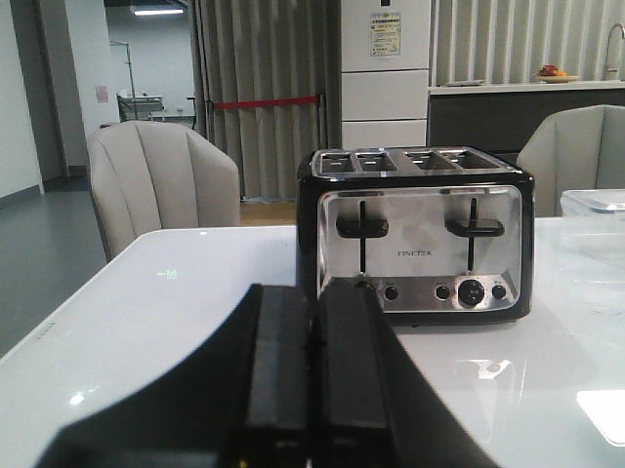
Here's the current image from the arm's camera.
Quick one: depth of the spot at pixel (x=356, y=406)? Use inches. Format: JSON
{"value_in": 2.9}
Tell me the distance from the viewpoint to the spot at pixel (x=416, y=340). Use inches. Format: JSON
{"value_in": 20.4}
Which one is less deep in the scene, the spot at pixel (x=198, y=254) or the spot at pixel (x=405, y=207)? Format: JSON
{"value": "spot at pixel (x=405, y=207)"}
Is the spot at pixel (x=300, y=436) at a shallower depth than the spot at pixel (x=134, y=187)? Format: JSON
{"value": true}
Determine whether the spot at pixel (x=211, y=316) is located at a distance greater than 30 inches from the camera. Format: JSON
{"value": false}
